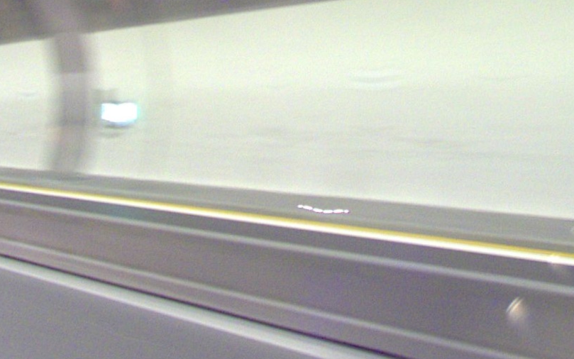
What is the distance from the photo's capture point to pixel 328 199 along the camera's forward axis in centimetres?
1039

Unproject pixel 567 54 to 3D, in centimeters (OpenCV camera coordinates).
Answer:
(345, -151, 870)

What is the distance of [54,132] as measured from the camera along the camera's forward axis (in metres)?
16.2

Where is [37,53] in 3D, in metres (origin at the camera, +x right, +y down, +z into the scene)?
(-5.83, -2.86, 16.24)

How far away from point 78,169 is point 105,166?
2.96 feet

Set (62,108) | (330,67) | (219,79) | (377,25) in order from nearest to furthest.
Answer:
(377,25), (330,67), (219,79), (62,108)

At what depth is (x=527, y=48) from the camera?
8.99m

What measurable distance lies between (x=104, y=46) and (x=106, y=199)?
4429 millimetres

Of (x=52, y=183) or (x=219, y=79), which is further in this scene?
(x=52, y=183)

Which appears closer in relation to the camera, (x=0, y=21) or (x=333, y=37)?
(x=333, y=37)

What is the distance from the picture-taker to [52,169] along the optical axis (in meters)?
15.8

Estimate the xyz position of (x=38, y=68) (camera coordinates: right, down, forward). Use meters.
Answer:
(-5.88, -2.55, 16.45)

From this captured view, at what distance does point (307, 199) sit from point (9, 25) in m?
10.1

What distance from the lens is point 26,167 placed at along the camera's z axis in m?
16.7

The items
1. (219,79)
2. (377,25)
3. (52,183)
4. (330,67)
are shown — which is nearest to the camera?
(377,25)

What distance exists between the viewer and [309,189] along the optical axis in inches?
440

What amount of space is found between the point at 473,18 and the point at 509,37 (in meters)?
0.56

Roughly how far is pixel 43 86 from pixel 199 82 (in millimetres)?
5388

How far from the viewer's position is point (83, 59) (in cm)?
1521

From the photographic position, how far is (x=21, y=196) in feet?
39.2

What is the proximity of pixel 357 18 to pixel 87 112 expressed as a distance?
740 centimetres

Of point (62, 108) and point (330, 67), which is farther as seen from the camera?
point (62, 108)

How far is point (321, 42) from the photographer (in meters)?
11.0
